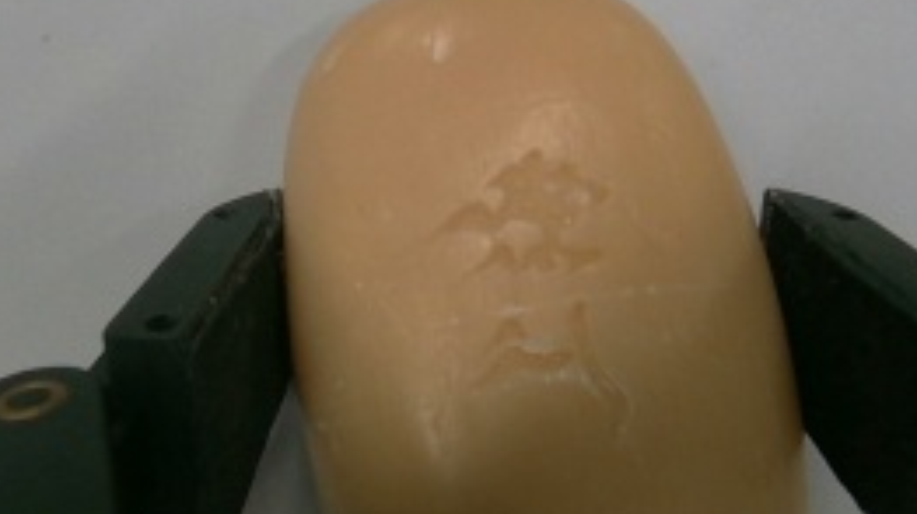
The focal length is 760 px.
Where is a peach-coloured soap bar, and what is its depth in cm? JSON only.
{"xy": [540, 333], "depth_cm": 7.3}
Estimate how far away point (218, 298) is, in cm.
7.2
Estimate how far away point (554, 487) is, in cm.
7.0
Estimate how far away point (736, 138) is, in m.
0.115
